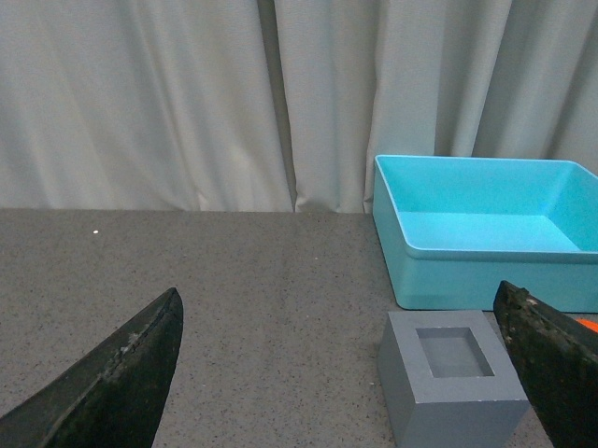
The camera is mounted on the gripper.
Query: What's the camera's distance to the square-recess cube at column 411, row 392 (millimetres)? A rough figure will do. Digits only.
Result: 281
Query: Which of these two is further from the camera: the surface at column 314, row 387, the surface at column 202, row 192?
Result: surface at column 202, row 192
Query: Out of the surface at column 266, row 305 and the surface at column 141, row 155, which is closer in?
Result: surface at column 266, row 305
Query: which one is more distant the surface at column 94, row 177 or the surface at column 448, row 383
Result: surface at column 94, row 177
